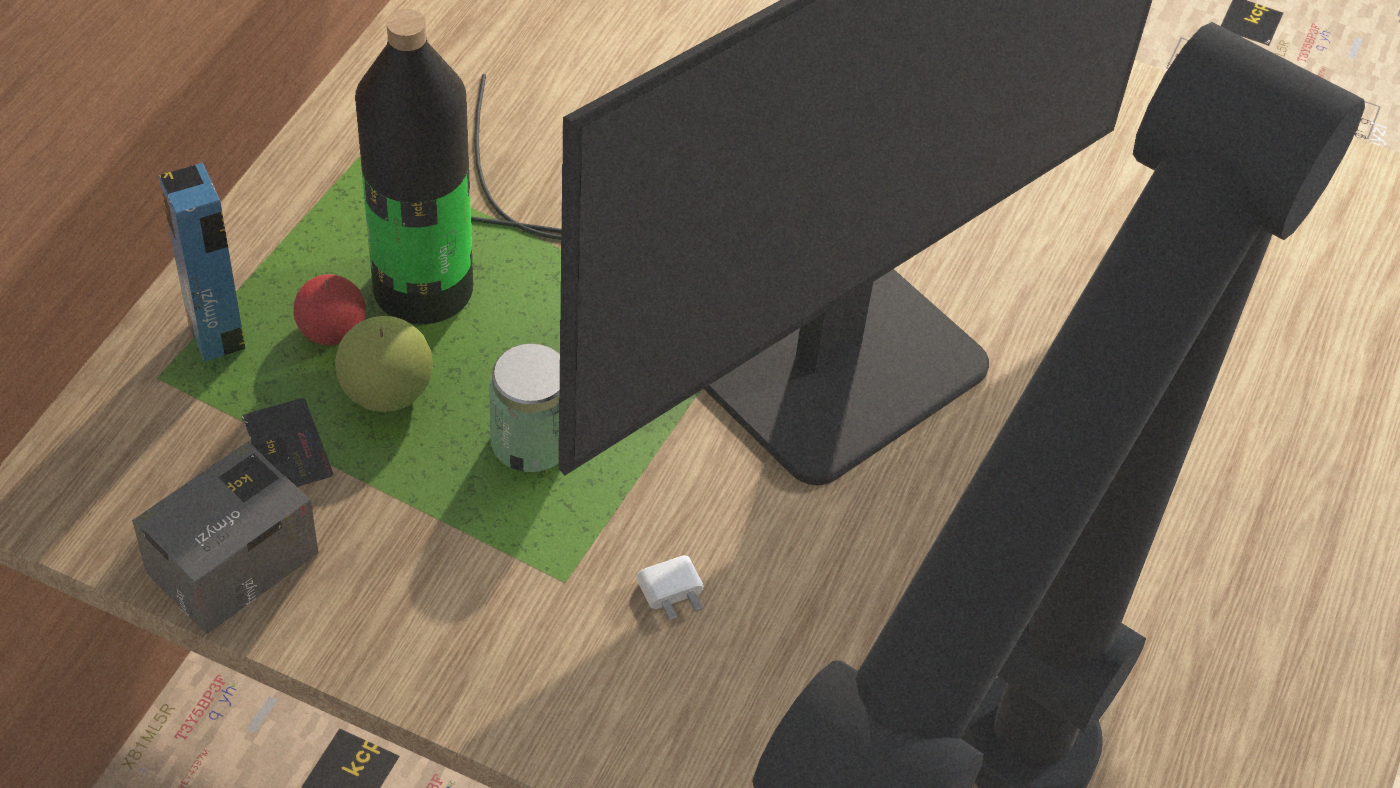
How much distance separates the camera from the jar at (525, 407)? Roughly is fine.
approx. 172cm
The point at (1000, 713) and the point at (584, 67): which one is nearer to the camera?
the point at (1000, 713)
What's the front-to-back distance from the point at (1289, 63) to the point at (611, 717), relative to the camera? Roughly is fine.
approx. 57cm
